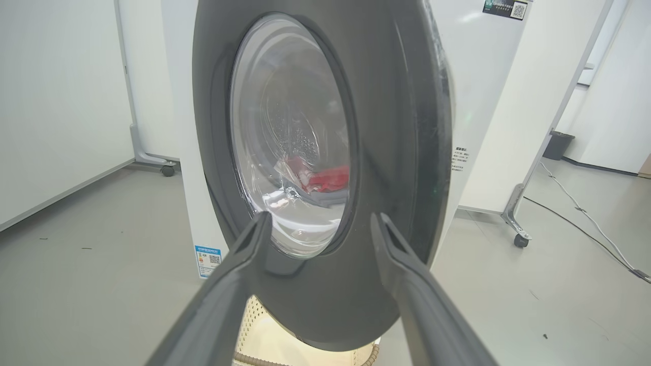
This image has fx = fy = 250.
[request] Which is the more distant of the surface at (458, 25) and the surface at (95, 186)?
[reply] surface at (95, 186)
[request] So how far away from us is the surface at (507, 144) in this picture? Measure in inches. A rough figure will do. Digits only.
[reply] 40
[request] Of the surface at (508, 243) and the surface at (61, 295), which sits deeper in the scene?
[reply] surface at (508, 243)
[request] closer to camera: the surface at (477, 296) or the surface at (516, 144)?
[reply] surface at (477, 296)
